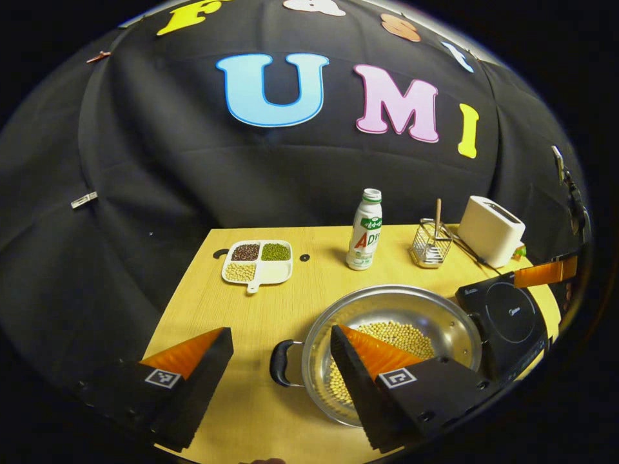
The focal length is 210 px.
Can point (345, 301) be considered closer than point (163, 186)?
Yes

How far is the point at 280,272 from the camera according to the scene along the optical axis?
0.44m

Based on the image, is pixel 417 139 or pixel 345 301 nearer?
pixel 345 301

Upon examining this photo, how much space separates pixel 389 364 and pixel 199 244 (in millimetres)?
739

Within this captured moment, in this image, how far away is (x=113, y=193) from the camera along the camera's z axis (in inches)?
18.95

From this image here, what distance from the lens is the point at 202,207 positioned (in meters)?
0.62

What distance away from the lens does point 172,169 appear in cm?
53.2

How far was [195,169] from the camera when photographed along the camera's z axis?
1.826 ft

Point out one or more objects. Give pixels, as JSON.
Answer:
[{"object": "black induction cooktop", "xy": [505, 319]}]

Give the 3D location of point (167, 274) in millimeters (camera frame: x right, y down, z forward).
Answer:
(-542, 191, 646)

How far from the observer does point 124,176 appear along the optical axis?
19.05 inches

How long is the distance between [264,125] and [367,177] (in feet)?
1.30

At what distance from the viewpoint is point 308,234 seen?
61.8cm

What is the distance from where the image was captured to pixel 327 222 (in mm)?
745

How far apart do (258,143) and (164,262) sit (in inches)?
24.31

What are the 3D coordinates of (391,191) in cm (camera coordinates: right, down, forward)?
(31.2, -17.3, 72.5)

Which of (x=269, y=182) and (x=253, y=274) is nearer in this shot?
(x=253, y=274)

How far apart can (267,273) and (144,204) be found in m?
0.54
